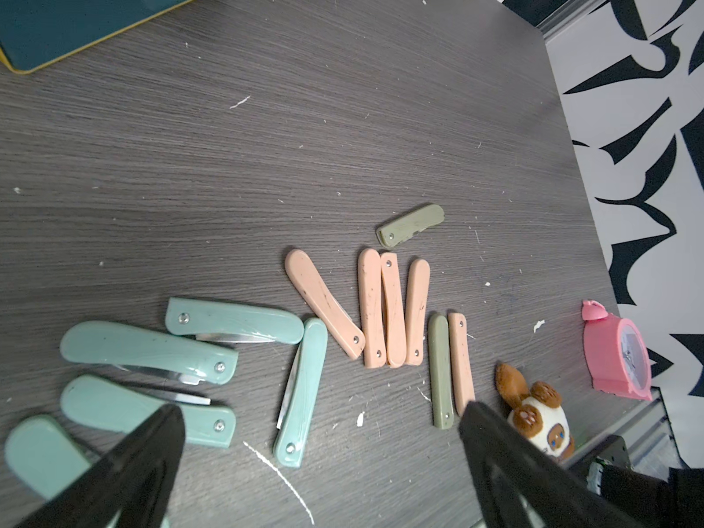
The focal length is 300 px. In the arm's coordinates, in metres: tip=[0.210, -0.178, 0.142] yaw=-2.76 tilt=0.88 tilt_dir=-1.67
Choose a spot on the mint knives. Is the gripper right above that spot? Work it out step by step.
Mint knives: at (147, 350)
Spot straight below the gripper: (229, 383)
Error right in the image ≈ -0.050 m
Error up in the image ≈ 0.020 m
Image right, in the arm's axes = (cos(yaw), sin(yaw)) = (cos(-2.76), sin(-2.76)) = (-0.928, -0.372)
Image up, in the arm's axes = (-sin(yaw), cos(yaw)) = (0.372, -0.928)
Move = error right × image right + error up × image up = -0.050 × (-0.928, -0.372) + 0.020 × (0.372, -0.928) = (0.054, 0.000) m
New position = tip + move = (0.210, -0.178) + (0.054, 0.000) = (0.264, -0.178) m
Length of the move = √(0.054² + 0.000²) = 0.054 m
Lined up (within 0.02 m)? 0.054 ≥ 0.02, so no
